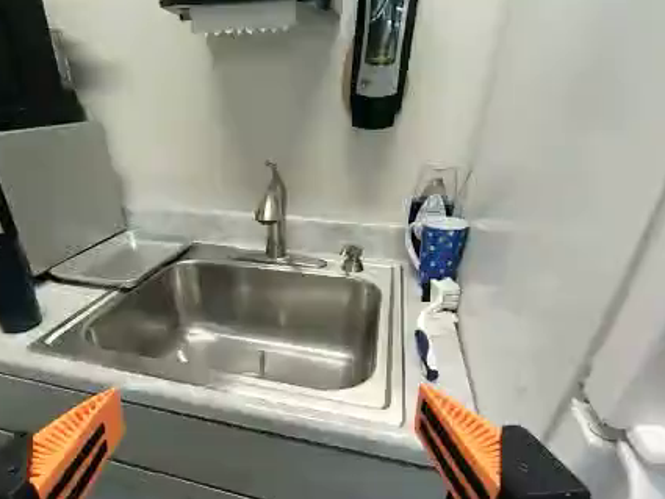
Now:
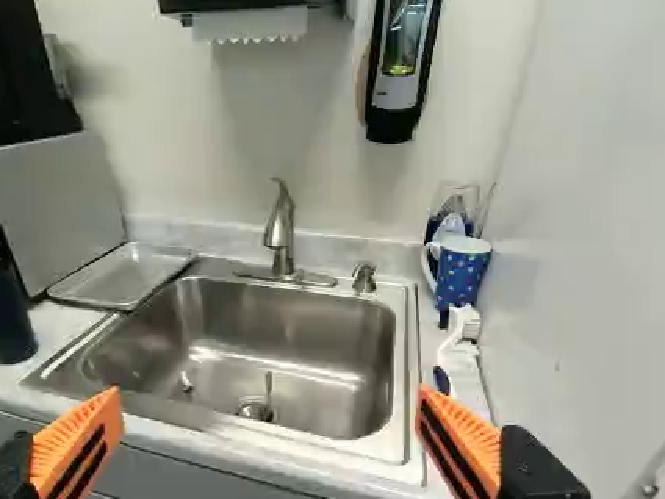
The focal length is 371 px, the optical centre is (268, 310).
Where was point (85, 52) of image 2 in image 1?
[88, 48]
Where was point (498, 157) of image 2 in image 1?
[475, 142]
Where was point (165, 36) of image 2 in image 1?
[163, 33]
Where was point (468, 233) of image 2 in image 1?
[449, 213]
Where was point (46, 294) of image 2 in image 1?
[49, 274]
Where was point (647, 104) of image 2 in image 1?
[583, 63]
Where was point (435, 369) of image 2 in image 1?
[416, 333]
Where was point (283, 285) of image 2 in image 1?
[276, 267]
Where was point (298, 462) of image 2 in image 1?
[287, 409]
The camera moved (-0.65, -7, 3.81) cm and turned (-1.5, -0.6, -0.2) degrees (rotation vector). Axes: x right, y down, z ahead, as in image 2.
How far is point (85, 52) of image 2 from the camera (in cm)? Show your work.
In image 1: (88, 48)
Lens distortion: small
With the camera's turn undone = (88, 48) rotated by (1.5, 0.6, 0.2) degrees = (90, 34)
Disparity in y = 34 - 52 = -18 px
Pixels from centre = 34 - 310 = -276 px
Depth = (focal length * move down - pixels from centre * move ahead) / disparity = (371 * (-7) - (-276) * 3.81) / (-18) = (-2597 - (-1051.56)) / (-18) = -1545.44 / (-18) = 85.9 cm
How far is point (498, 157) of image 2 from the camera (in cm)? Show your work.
In image 1: (475, 142)
Lens distortion: small
With the camera's turn undone = (475, 142) rotated by (1.5, 0.6, 0.2) degrees = (483, 130)
Disparity in y = 130 - 157 = -27 px
Pixels from centre = 130 - 310 = -180 px
Depth = (focal length * move down - pixels from centre * move ahead) / disparity = (371 * (-7) - (-180) * 3.81) / (-27) = (-2597 - (-685.8)) / (-27) = -1911.2 / (-27) = 70.8 cm
